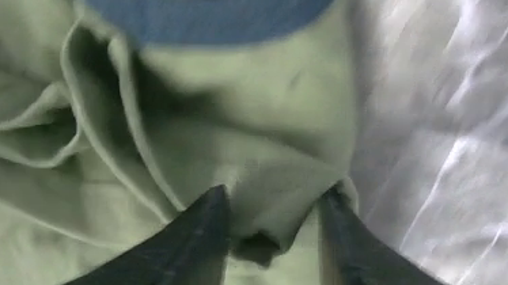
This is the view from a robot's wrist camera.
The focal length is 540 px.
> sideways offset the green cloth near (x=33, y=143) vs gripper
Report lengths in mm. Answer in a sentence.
The left/right gap between the gripper fingers and the green cloth near (x=33, y=143) measures 89 millimetres to the left.
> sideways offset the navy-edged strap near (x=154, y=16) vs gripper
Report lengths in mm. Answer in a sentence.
The left/right gap between the gripper fingers and the navy-edged strap near (x=154, y=16) measures 33 millimetres to the left.
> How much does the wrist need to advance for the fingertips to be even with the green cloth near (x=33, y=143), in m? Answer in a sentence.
Ignoring sideways offset, the green cloth near (x=33, y=143) is ahead of the fingertips along the approach axis by 0.039 metres.
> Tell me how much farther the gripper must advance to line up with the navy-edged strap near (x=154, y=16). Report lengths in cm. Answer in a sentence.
The approach depth from the fingertips to the navy-edged strap near (x=154, y=16) is about 3.9 centimetres.
